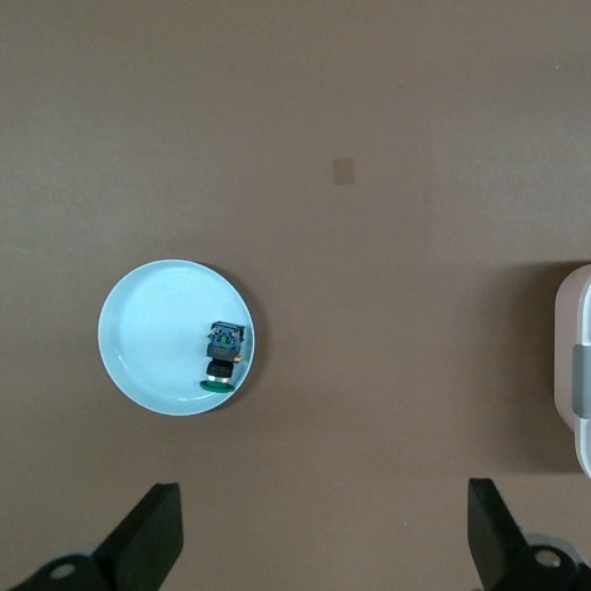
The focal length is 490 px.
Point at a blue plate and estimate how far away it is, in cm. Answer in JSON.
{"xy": [142, 338], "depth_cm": 58.3}
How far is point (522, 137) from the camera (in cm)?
54.7
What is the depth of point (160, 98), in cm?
55.4
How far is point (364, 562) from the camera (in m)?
0.61
